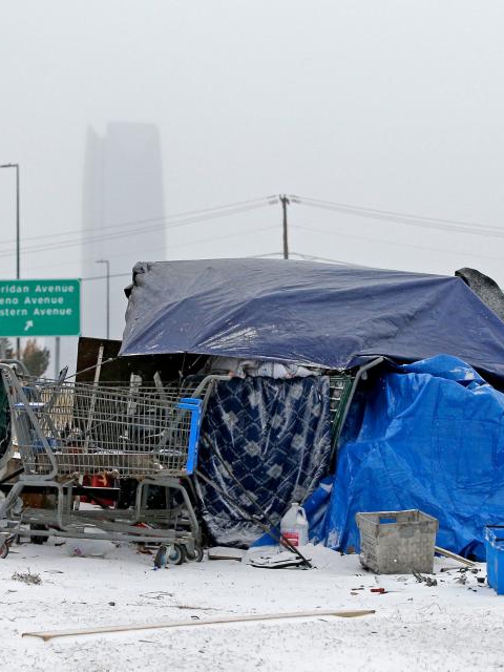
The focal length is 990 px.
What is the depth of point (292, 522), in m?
8.133
